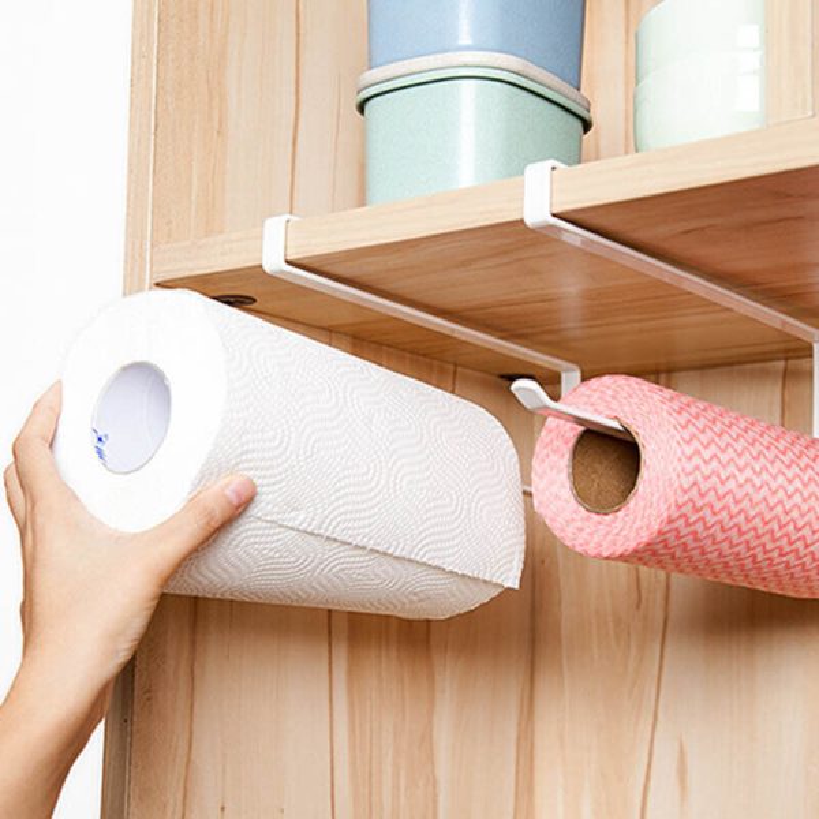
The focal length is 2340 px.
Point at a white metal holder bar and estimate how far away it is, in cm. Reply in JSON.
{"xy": [396, 307], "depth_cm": 123.2}
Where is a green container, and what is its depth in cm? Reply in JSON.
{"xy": [464, 123], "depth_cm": 120.3}
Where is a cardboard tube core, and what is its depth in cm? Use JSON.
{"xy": [604, 471], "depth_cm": 114.3}
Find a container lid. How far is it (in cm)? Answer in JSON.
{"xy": [471, 70], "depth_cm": 120.5}
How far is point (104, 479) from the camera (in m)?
1.074
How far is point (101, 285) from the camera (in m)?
1.337
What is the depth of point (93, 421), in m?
1.096
